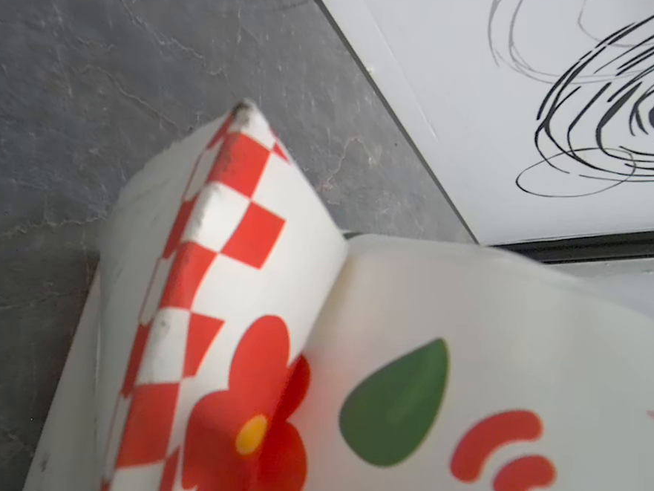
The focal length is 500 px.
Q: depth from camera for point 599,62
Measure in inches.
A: 21
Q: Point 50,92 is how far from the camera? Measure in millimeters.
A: 156
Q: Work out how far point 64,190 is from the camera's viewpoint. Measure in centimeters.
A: 16
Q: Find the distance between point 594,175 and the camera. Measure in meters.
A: 0.72
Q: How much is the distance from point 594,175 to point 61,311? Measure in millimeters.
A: 694
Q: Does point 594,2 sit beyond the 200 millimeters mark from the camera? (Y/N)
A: Y.
